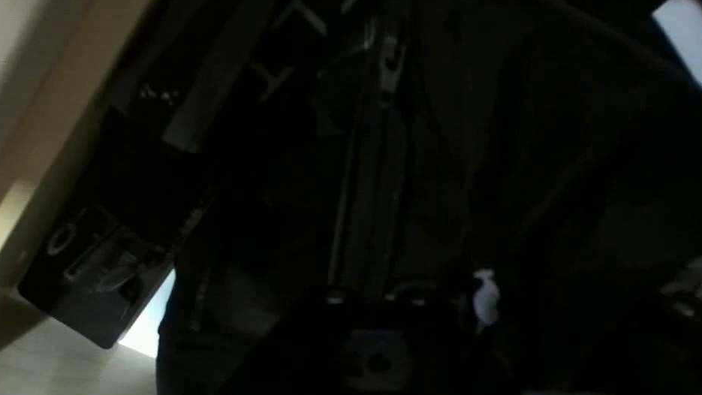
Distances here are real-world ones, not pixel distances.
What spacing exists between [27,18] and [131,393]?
182 millimetres

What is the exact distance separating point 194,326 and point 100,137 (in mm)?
92

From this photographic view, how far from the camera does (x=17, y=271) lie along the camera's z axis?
0.250 metres

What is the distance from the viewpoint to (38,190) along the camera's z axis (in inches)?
7.00

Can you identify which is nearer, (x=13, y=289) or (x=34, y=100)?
(x=34, y=100)

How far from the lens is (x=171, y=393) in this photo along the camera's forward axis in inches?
10.14

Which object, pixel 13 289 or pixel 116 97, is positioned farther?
pixel 13 289

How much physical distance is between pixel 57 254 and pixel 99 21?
0.131 meters

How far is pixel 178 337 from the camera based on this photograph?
10.28 inches

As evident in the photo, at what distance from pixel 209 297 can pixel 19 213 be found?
3.84 inches

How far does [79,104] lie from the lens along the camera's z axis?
0.544 ft

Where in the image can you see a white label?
[700,31]

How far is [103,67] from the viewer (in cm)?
16.3

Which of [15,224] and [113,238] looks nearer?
[15,224]

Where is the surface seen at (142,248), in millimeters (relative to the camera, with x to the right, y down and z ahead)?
(-89, 22, 246)

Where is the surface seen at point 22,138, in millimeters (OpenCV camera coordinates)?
(-92, -16, 167)

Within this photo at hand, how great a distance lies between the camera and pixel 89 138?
207 mm

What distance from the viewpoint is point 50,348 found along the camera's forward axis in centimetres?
25.6
